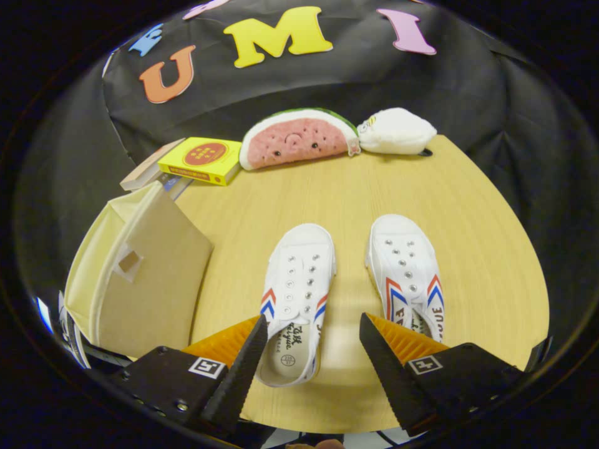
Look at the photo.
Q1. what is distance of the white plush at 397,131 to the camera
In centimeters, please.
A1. 36.6

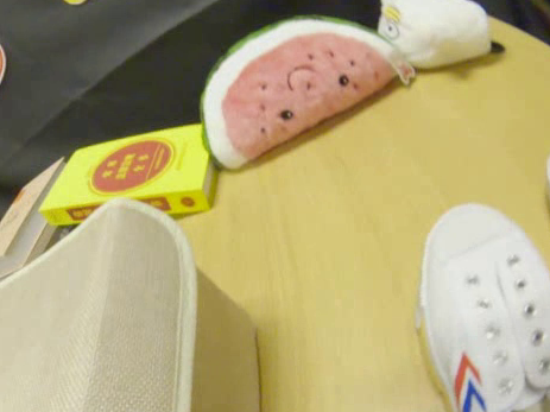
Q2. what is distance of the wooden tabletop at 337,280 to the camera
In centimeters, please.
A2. 32.2

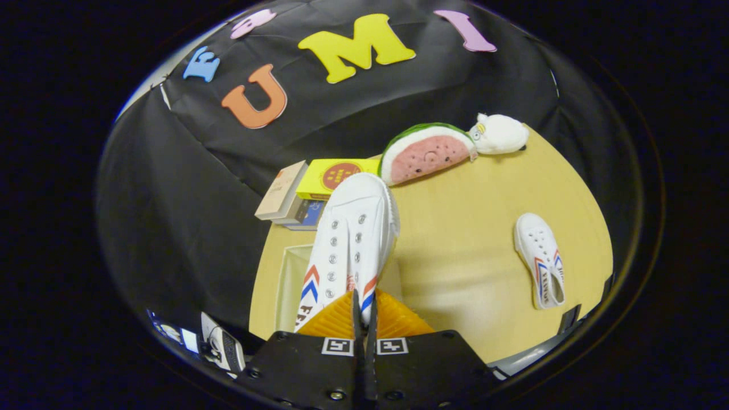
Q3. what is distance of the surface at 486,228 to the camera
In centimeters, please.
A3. 35.5

